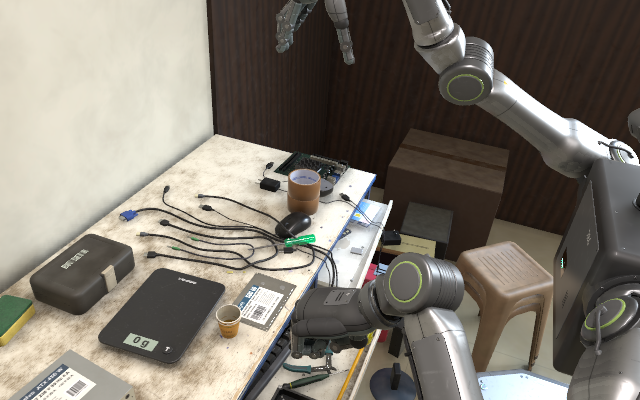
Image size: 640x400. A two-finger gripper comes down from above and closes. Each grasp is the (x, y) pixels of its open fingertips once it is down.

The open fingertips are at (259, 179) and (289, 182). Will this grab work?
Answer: No

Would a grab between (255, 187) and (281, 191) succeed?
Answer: Yes

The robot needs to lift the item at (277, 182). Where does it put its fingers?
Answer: [[254, 186], [285, 188]]

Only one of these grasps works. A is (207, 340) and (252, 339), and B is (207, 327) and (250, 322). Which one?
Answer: B

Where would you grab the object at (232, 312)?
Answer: [[211, 326], [246, 323]]

